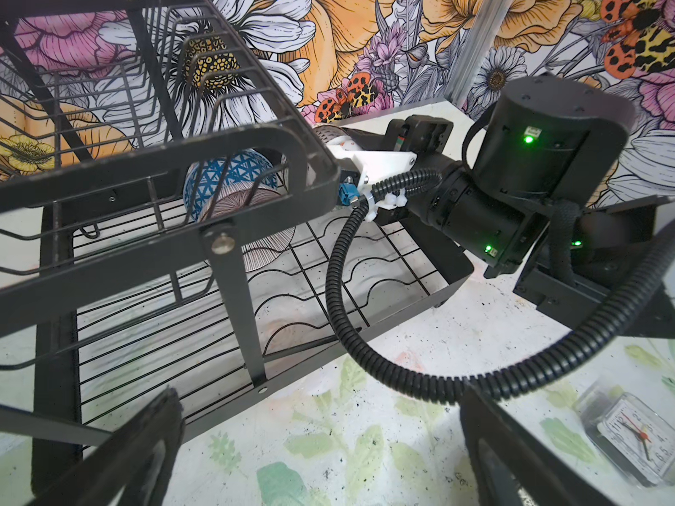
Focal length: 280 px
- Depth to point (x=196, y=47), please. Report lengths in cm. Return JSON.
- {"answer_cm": 38.6}
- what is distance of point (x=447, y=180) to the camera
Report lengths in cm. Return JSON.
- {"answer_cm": 24.7}
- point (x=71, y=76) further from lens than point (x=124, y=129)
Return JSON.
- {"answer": false}
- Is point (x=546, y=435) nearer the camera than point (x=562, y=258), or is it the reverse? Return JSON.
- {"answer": "point (x=562, y=258)"}
